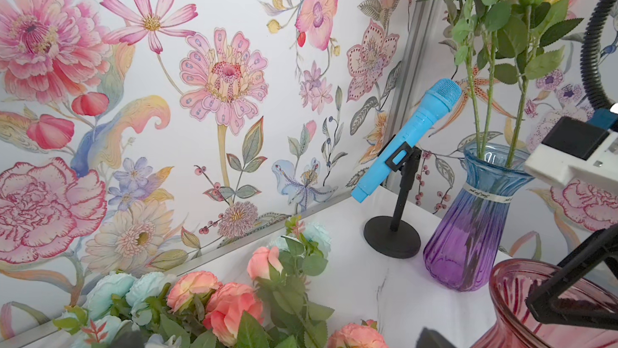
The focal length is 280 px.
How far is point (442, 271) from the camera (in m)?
0.488
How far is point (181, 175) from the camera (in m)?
0.451
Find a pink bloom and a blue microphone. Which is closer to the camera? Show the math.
Pink bloom: at (26, 210), depth ~ 34.8 cm
Blue microphone: at (443, 95), depth ~ 44.3 cm
Compare the depths: 34.8 < 44.3
Closer: pink bloom
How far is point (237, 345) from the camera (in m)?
0.327
